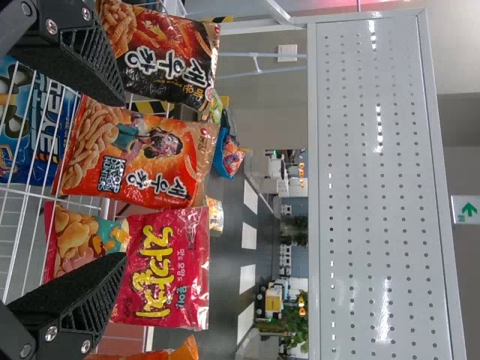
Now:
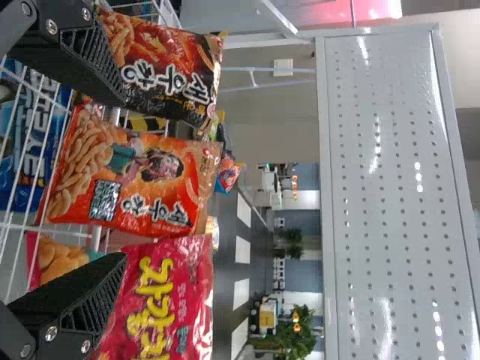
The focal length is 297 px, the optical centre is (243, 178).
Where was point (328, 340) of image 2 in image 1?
[311, 299]
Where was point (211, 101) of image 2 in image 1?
[209, 85]
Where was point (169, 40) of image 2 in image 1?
[169, 27]
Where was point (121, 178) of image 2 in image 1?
[126, 154]
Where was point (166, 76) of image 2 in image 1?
[167, 62]
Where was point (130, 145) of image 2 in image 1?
[133, 125]
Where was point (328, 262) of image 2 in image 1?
[313, 231]
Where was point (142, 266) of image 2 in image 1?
[146, 232]
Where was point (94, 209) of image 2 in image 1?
[103, 182]
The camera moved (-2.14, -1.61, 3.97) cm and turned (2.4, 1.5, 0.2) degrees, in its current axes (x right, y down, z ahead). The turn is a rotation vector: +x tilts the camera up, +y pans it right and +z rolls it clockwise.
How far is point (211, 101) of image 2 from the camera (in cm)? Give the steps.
Match in image 1: (209, 85)
Lens distortion: small
With the camera's turn undone = (209, 85) rotated by (-2.4, -1.5, -0.2) degrees = (201, 98)
Parallax in x = 201 - 211 = -10 px
Pixels from centre = 201 - 243 = -42 px
Depth = (focal length × move right - pixels from centre × move ahead) / parallax = (297 × (-2.14) - (-42) × 3.97) / (-10) = (-635.58 - (-166.74)) / (-10) = -468.84 / (-10) = 46.9 cm
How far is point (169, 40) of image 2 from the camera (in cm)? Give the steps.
Match in image 1: (169, 27)
Lens distortion: small
With the camera's turn undone = (169, 27) rotated by (-2.4, -1.5, -0.2) degrees = (162, 42)
Parallax in x = 162 - 169 = -7 px, too small to triangulate
Estimated depth ≈ 44.7 cm
